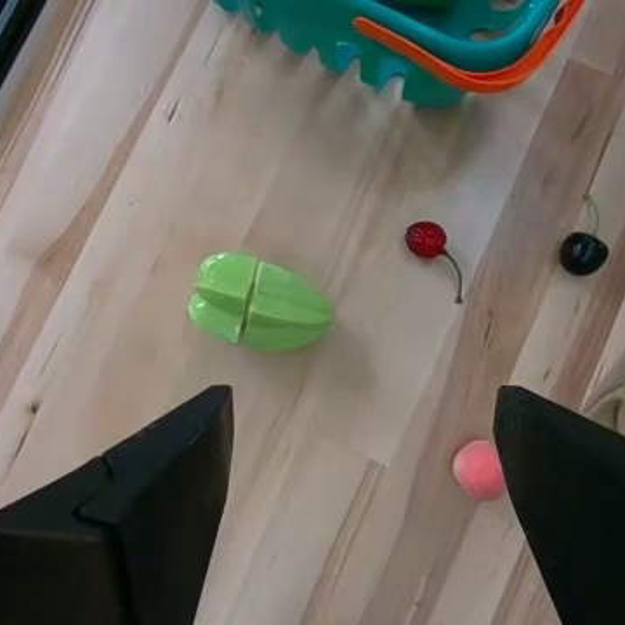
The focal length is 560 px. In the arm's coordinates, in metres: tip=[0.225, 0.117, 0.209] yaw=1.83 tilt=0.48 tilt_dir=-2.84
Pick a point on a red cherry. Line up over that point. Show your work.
Red cherry: at (427, 236)
Spot straight below the gripper: (353, 400)
Error right in the picture ≈ 0.043 m
Error up in the picture ≈ 0.093 m
Picture right, in the arm's axes = (cos(yaw), sin(yaw)) = (cos(1.83), sin(1.83)) = (-0.256, 0.967)
Picture up, in the arm's axes = (-sin(yaw), cos(yaw)) = (-0.967, -0.256)
Move = error right · picture right + error up · picture up = 0.043 · (-0.256, 0.967) + 0.093 · (-0.967, -0.256) = (-0.101, 0.018) m
New position = tip + move = (0.225, 0.117) + (-0.101, 0.018) = (0.124, 0.135) m
Distance to move = √((-0.101)² + 0.018²) = 0.103 m
Lined up before the move (within 0.02 m)? 0.103 ≥ 0.02, so no
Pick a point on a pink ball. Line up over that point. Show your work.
Pink ball: at (478, 469)
Spot straight below the gripper: (353, 400)
Error right in the picture ≈ 0.066 m
Error up in the picture ≈ -0.037 m
Picture right, in the arm's axes = (cos(yaw), sin(yaw)) = (cos(1.83), sin(1.83)) = (-0.256, 0.967)
Picture up, in the arm's axes = (-sin(yaw), cos(yaw)) = (-0.967, -0.256)
Move = error right · picture right + error up · picture up = 0.066 · (-0.256, 0.967) + (-0.037) · (-0.967, -0.256) = (0.019, 0.073) m
New position = tip + move = (0.225, 0.117) + (0.019, 0.073) = (0.244, 0.190) m
Distance to move = √(0.019² + 0.073²) = 0.075 m
Lined up before the move (within 0.02 m)? 0.075 ≥ 0.02, so no
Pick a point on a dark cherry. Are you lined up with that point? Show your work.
Dark cherry: at (585, 252)
Spot straight below the gripper: (353, 400)
Error right in the picture ≈ 0.133 m
Error up in the picture ≈ 0.083 m
Picture right, in the arm's axes = (cos(yaw), sin(yaw)) = (cos(1.83), sin(1.83)) = (-0.256, 0.967)
Picture up, in the arm's axes = (-sin(yaw), cos(yaw)) = (-0.967, -0.256)
Move = error right · picture right + error up · picture up = 0.133 · (-0.256, 0.967) + 0.083 · (-0.967, -0.256) = (-0.114, 0.107) m
New position = tip + move = (0.225, 0.117) + (-0.114, 0.107) = (0.111, 0.224) m
Distance to move = √((-0.114)² + 0.107²) = 0.156 m
Lined up (within 0.02 m)? 0.156 ≥ 0.02, so no
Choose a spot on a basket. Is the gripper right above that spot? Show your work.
Basket: at (408, 42)
Spot straight below the gripper: (353, 400)
Error right in the picture ≈ 0.028 m
Error up in the picture ≈ 0.175 m
Picture right, in the arm's axes = (cos(yaw), sin(yaw)) = (cos(1.83), sin(1.83)) = (-0.256, 0.967)
Picture up, in the arm's axes = (-sin(yaw), cos(yaw)) = (-0.967, -0.256)
Move = error right · picture right + error up · picture up = 0.028 · (-0.256, 0.967) + 0.175 · (-0.967, -0.256) = (-0.176, -0.018) m
New position = tip + move = (0.225, 0.117) + (-0.176, -0.018) = (0.049, 0.099) m
Distance to move = √((-0.176)² + (-0.018)²) = 0.177 m
Lined up (within 0.02 m)? 0.177 ≥ 0.02, so no
